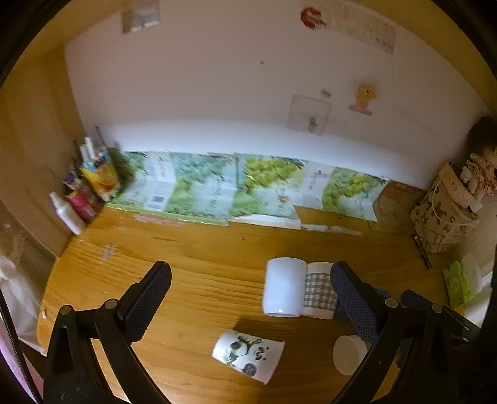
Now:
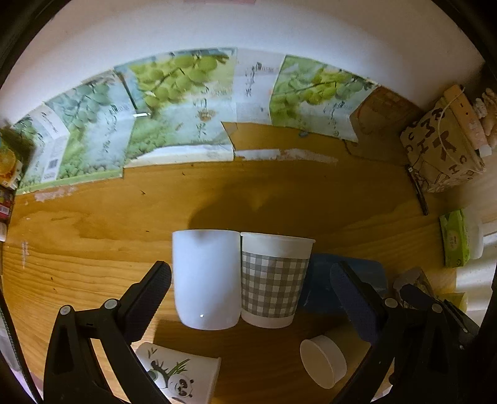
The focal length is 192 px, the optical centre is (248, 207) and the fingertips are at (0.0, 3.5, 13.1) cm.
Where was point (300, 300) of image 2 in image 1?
[336, 308]
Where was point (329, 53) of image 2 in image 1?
[360, 164]
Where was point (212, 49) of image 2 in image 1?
[295, 159]
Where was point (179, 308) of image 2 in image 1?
[264, 305]
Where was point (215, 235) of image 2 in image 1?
[293, 262]
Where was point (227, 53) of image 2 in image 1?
[303, 163]
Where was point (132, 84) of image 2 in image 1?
[241, 167]
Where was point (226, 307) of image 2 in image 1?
[295, 305]
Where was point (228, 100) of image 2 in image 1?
[298, 191]
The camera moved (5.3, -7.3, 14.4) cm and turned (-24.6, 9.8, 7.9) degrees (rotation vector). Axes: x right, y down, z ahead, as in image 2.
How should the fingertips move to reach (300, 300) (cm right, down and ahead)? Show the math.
Match in image 1: (336, 308)
Lens distortion: too large to triangulate
Depth ≈ 15.8 cm
Right of the camera ≈ 4.8 cm
Down from the camera ≈ 8.6 cm
From the fingertips = (right, down, depth) - fingertips = (4.8, 8.6, 15.8) - (0.0, 3.5, 13.1) = (4.8, 5.1, 2.7) cm
Between the fingers? no
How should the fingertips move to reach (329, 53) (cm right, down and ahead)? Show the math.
Match in image 1: (360, 164)
Lens distortion: too large to triangulate
Depth ≈ 16.3 cm
Right of the camera ≈ 10.0 cm
Down from the camera ≈ -19.1 cm
From the fingertips = (right, down, depth) - fingertips = (10.0, -19.1, 16.3) - (0.0, 3.5, 13.1) = (10.0, -22.6, 3.2) cm
Between the fingers? no
